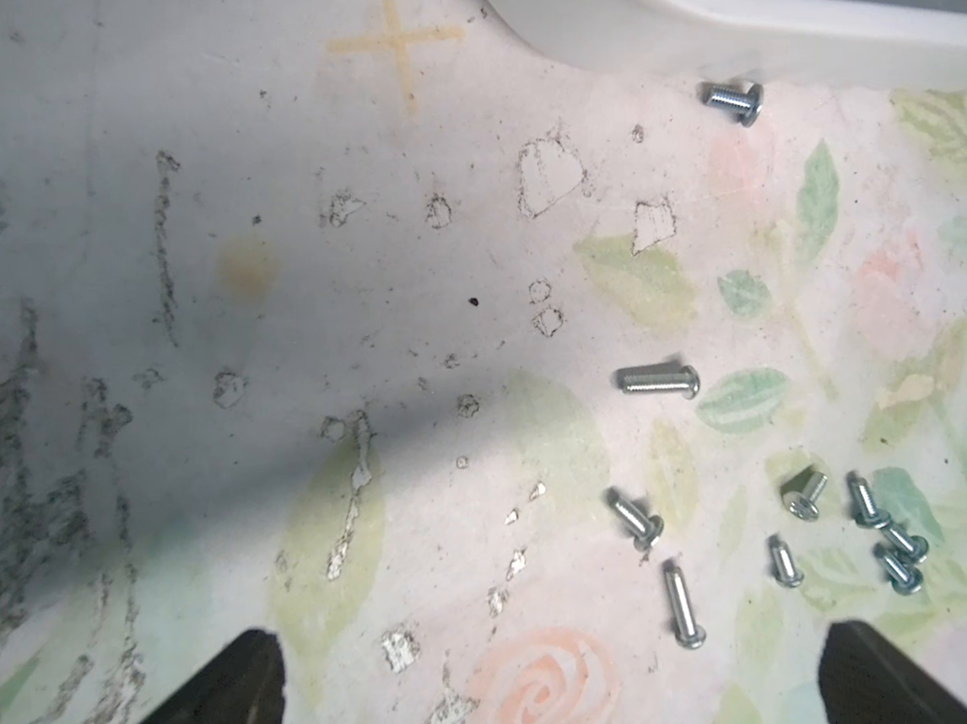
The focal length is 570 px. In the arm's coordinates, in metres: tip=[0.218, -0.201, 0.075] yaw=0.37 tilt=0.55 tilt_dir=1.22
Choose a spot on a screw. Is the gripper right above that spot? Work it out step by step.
Screw: at (687, 632)
Where the gripper would land: (467, 487)
Offset right in the image ≈ 0.069 m
Offset up in the image ≈ -0.054 m
Image right, in the arm's axes = (cos(yaw), sin(yaw)) = (cos(0.37), sin(0.37)) = (0.932, 0.362)
Image up, in the arm's axes = (-sin(yaw), cos(yaw)) = (-0.362, 0.932)
Move = offset right * image right + offset up * image up = 0.069 * (0.932, 0.362) + (-0.054) * (-0.362, 0.932) = (0.084, -0.025) m
Target = tip + move = (0.218, -0.201) + (0.084, -0.025) = (0.302, -0.226) m
Distance to move = sqrt(0.084^2 + (-0.025)^2) = 0.088 m
Lined up (within 0.02 m)? 0.088 >= 0.02, so no
